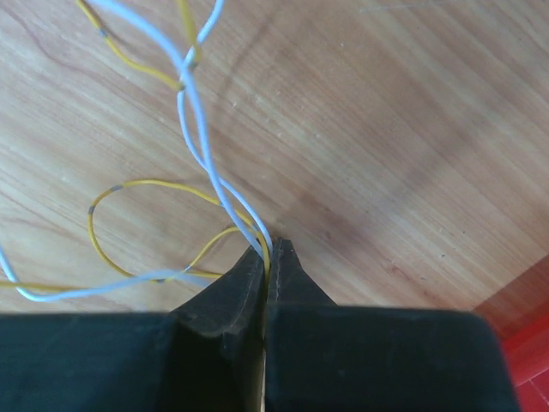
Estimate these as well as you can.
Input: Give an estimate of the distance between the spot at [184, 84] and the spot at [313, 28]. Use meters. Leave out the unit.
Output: 0.045
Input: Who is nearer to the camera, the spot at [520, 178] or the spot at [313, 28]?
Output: spot at [313, 28]
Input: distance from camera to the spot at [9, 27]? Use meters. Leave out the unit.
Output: 0.113
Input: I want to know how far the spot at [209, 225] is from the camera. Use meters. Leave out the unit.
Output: 0.147
